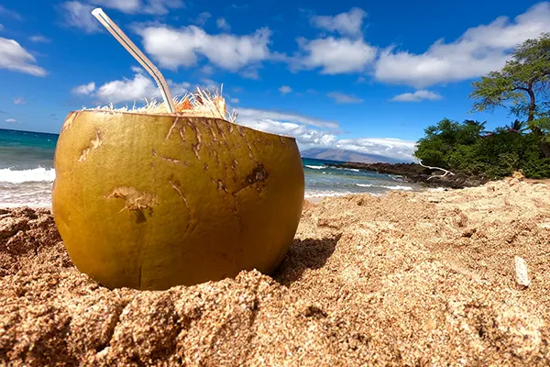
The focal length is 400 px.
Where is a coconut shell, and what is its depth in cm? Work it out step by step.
Pixel: (173, 198)
Opposite edges: (52, 191), (302, 204)
Apparent span = √((302 - 52)² + (204 - 191)²) = 250 px
Real span ≈ 16.1 cm
Depth = focal length · real span / apparent span = 400 · 16.1 / 250 = 25.8 cm
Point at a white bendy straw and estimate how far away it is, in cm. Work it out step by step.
Pixel: (136, 55)
Opposite edges: (96, 8), (175, 110)
Apparent span = √((175 - 96)² + (110 - 8)²) = 129 px
Real span ≈ 8.5 cm
Depth = focal length · real span / apparent span = 400 · 8.5 / 129 = 26.4 cm
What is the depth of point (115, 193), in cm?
25.6
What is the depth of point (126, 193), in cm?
25.5
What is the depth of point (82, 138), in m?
0.26
